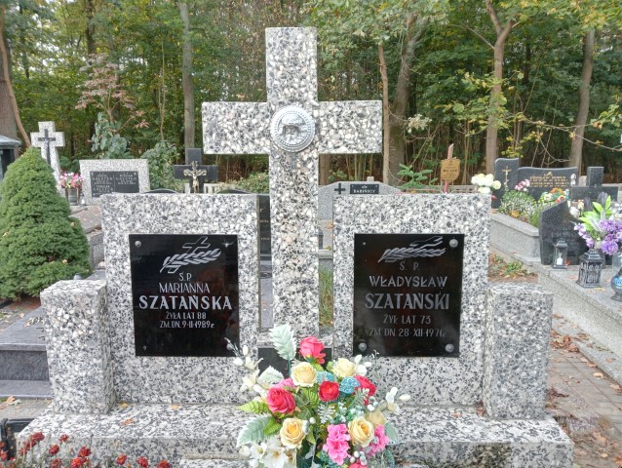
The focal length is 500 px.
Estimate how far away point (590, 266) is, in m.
4.00
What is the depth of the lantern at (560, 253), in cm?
467.3
